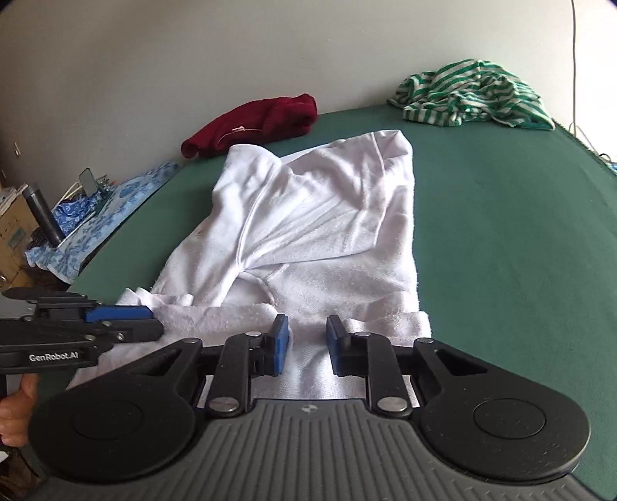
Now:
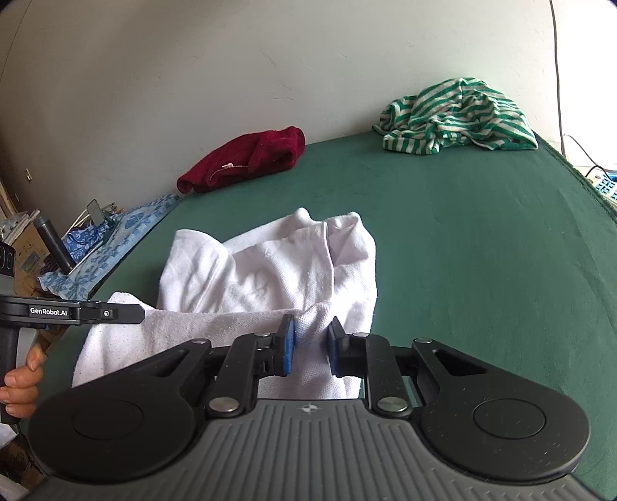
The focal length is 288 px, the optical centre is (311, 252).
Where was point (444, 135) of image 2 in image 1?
[467, 109]
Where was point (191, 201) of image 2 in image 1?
[194, 167]
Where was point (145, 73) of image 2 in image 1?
[151, 37]
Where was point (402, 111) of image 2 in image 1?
[421, 85]
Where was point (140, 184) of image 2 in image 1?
[136, 154]
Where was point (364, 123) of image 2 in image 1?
[378, 97]
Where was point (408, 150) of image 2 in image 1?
[430, 121]
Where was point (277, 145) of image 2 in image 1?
[294, 109]
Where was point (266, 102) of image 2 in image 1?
[278, 70]
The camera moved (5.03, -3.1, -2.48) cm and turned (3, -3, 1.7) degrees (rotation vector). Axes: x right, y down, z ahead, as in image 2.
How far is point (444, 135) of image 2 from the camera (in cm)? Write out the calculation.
Match in image 1: (467, 109)
Lens distortion: too large to triangulate
Depth ~ 39.0 cm
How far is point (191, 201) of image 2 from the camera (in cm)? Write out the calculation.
Match in image 1: (194, 167)
Lens distortion: too large to triangulate
Depth ~ 60.3 cm
